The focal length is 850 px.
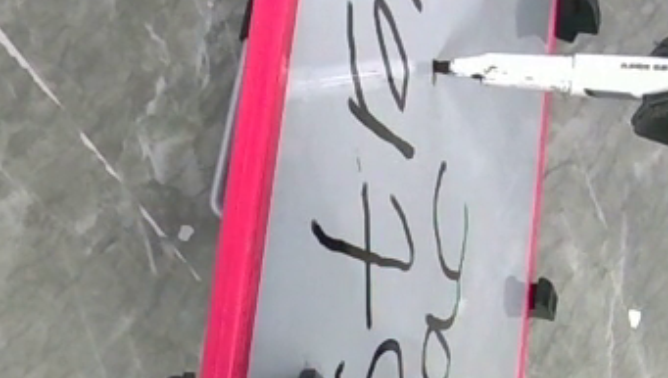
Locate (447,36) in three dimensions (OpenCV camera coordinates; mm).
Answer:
(29, -39, 229)

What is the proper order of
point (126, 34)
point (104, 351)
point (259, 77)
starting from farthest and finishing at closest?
1. point (126, 34)
2. point (104, 351)
3. point (259, 77)

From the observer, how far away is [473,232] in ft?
0.88

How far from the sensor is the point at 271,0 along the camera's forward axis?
13.3 centimetres

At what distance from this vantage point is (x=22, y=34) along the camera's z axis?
0.36 metres

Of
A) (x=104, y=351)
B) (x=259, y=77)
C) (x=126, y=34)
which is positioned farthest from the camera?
(x=126, y=34)

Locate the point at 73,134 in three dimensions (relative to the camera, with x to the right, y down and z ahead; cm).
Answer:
(-11.0, -2.3, 35.7)

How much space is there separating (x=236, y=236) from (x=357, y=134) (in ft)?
0.16

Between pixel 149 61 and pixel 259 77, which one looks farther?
pixel 149 61

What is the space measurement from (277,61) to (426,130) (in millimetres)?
89

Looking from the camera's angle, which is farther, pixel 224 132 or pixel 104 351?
pixel 224 132

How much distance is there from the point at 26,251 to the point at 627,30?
1.112ft

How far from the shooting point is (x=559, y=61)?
211 millimetres

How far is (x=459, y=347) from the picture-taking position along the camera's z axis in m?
0.26

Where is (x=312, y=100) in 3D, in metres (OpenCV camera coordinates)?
(-0.004, -0.014, 0.142)

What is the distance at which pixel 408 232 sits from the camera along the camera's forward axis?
20.2 cm

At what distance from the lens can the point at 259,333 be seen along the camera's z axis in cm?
12.3

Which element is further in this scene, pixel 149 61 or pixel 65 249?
pixel 149 61

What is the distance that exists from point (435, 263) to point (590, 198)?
25.2 cm

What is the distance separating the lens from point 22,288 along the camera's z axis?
1.105 ft

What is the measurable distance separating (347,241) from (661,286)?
35.2cm

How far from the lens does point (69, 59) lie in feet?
1.19

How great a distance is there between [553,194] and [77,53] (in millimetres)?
245
